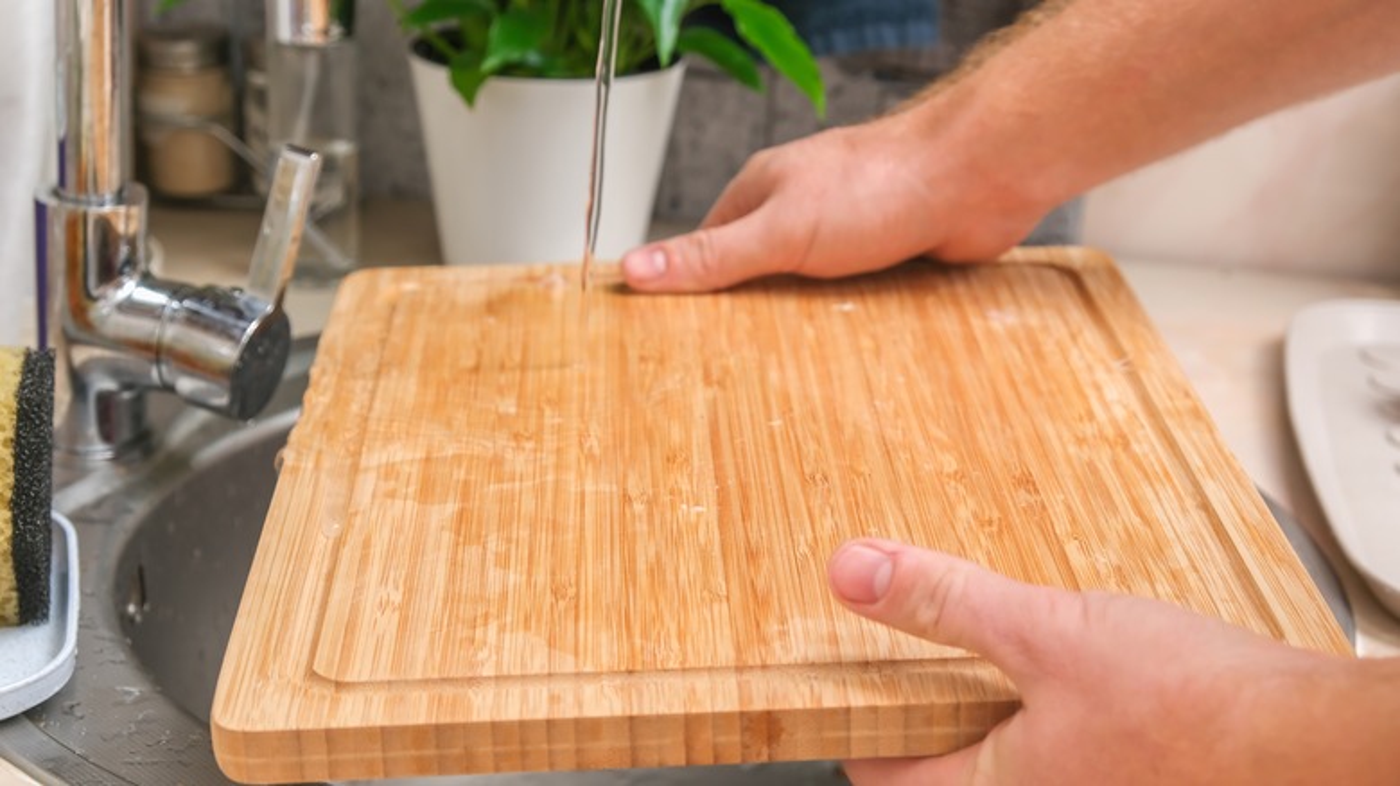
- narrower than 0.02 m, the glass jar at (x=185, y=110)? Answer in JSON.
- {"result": false}
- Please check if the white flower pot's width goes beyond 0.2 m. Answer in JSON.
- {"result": false}
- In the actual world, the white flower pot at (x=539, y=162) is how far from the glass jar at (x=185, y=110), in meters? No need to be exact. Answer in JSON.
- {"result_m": 0.2}
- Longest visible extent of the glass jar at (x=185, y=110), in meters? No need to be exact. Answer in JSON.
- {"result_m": 0.1}
